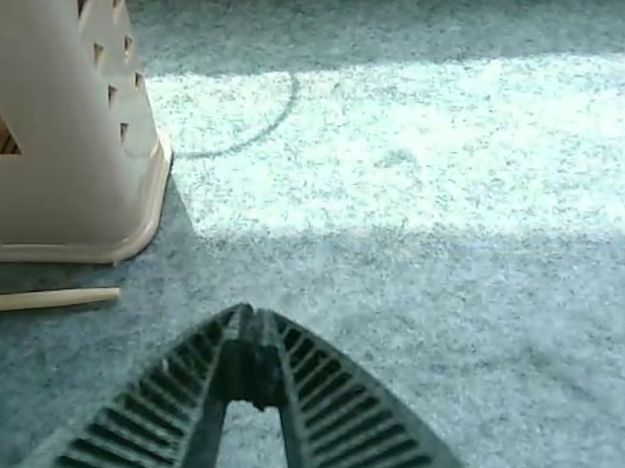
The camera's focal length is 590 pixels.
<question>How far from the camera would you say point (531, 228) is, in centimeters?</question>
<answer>23.6 centimeters.</answer>
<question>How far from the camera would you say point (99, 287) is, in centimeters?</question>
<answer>21.7 centimeters.</answer>
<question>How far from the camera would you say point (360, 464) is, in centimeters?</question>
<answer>8.2 centimeters.</answer>
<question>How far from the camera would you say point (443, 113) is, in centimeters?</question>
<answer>27.6 centimeters.</answer>
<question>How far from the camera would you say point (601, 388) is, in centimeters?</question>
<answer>19.7 centimeters.</answer>
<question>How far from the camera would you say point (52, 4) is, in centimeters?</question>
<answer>14.5 centimeters.</answer>
